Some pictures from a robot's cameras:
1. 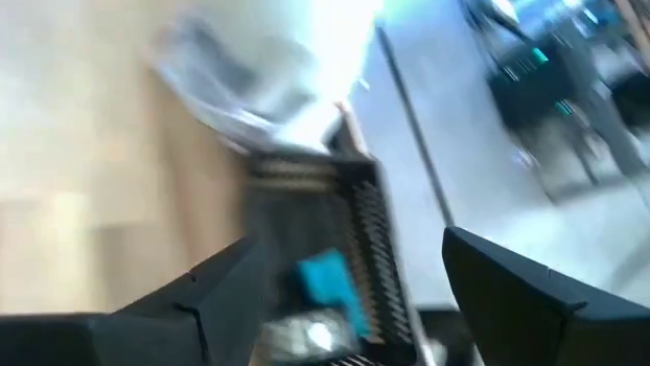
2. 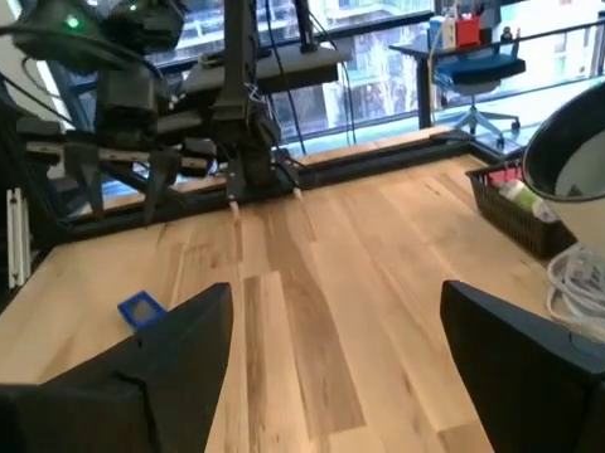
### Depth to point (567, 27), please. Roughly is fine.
2276 millimetres

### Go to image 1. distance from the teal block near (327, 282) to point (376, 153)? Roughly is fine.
1429 millimetres

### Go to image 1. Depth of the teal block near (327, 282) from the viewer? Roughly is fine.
237 millimetres

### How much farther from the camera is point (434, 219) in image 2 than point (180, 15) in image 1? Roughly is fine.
265 millimetres

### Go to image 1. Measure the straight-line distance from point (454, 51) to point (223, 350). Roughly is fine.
2725 millimetres

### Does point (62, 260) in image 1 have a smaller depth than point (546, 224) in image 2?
Yes

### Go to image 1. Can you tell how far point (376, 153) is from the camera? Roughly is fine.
1628 millimetres

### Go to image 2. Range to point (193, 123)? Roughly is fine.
1088 millimetres

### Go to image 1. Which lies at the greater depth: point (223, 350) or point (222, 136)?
Point (222, 136)

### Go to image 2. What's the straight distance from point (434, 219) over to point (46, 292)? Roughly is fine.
525 millimetres

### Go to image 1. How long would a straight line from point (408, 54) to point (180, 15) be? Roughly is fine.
2027 millimetres

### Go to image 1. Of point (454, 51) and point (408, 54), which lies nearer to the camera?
Point (408, 54)

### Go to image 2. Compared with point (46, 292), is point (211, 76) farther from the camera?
Yes

